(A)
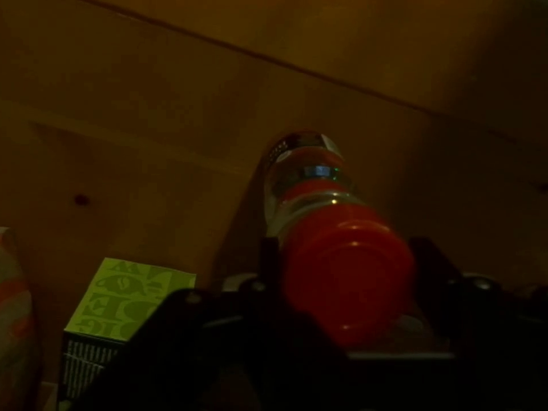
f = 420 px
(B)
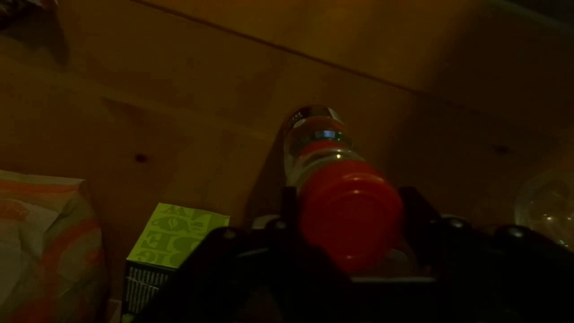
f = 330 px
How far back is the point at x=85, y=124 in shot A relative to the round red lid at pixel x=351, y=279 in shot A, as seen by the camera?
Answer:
It's 11.6 cm deeper.
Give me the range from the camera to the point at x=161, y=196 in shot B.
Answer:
Estimated at 30.9 cm.
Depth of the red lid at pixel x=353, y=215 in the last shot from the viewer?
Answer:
Around 15.1 cm.
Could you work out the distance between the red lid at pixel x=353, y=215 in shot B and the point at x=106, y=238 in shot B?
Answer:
Around 27.7 cm, point to point.
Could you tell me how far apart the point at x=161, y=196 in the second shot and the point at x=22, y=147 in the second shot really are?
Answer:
The distance is about 12.1 cm.
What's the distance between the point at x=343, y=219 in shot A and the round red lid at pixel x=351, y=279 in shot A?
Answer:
2.2 cm
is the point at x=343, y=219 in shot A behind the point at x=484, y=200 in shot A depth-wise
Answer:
no
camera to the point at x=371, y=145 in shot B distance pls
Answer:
29.8 cm.
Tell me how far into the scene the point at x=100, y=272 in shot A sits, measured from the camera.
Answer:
Roughly 28.2 cm from the viewpoint.
